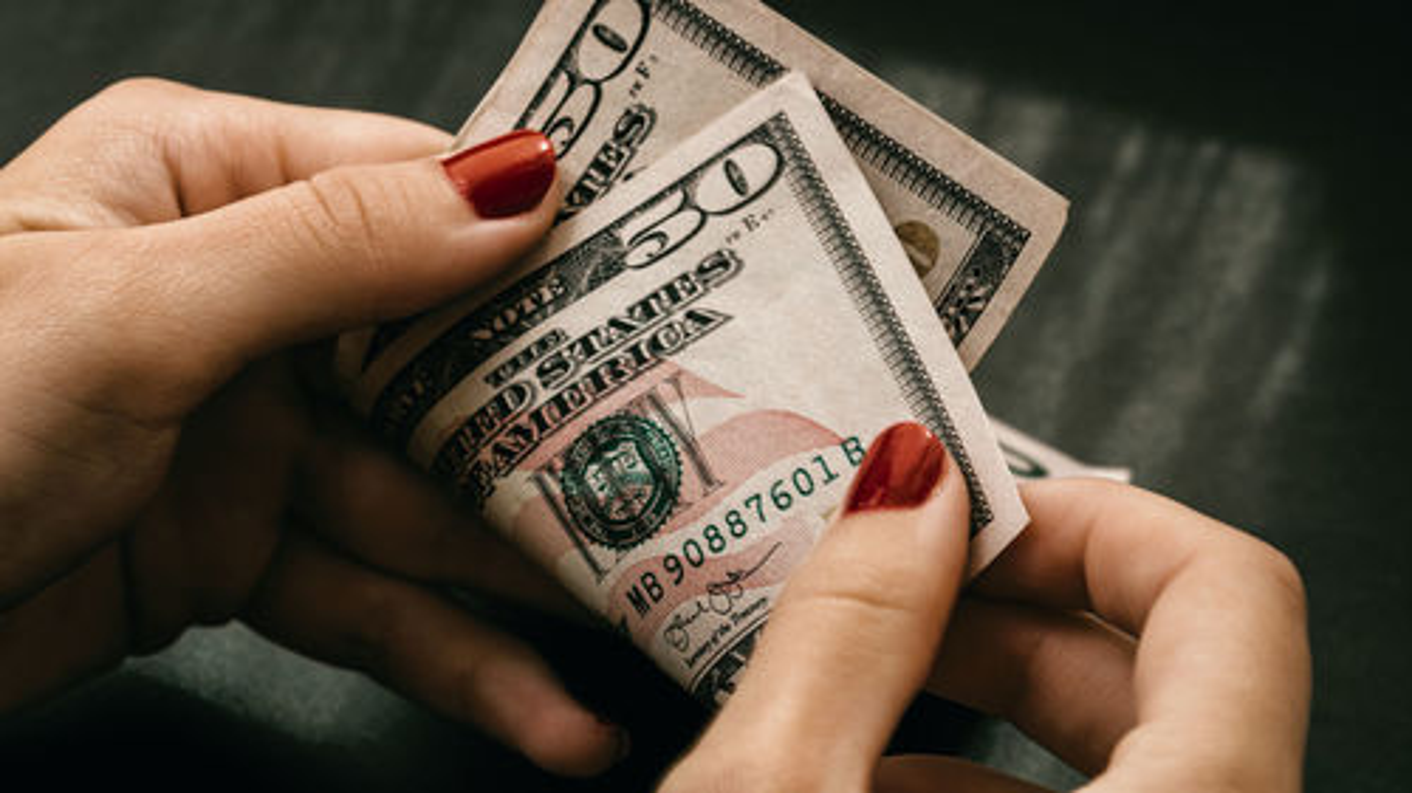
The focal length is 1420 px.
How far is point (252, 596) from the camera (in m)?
0.21
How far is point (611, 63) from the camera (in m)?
0.19
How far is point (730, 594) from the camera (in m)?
0.18
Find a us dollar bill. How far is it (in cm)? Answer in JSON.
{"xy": [687, 382], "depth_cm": 18.4}
